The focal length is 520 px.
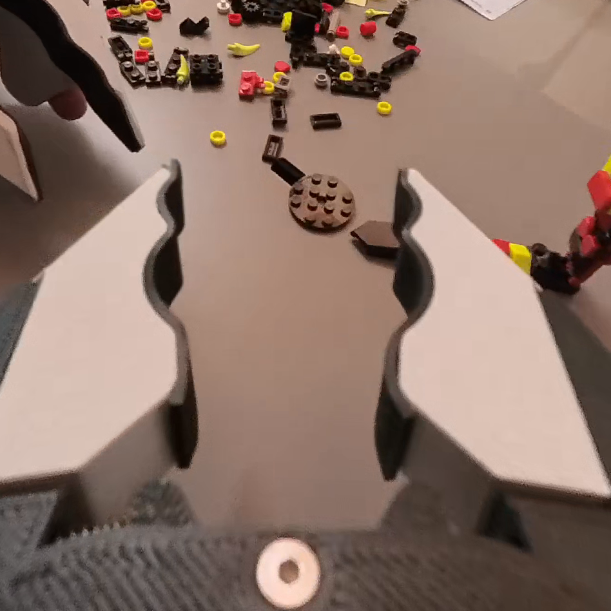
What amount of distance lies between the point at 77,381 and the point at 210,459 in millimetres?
124

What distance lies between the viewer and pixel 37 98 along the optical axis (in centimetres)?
22.4

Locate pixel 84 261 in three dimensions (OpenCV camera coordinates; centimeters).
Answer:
(-4.1, -0.9, 9.5)

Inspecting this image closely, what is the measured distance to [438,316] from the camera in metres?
0.09

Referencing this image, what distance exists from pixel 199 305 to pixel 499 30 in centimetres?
27.7

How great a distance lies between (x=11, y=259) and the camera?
0.699 ft

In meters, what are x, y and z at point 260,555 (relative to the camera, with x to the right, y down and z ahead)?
(-0.005, 0.024, 0.056)

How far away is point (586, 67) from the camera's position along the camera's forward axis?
0.32 meters

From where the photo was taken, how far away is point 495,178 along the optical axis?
0.27 meters

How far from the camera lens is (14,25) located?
0.654 feet

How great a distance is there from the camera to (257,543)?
5.8cm

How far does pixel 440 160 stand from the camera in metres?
0.27
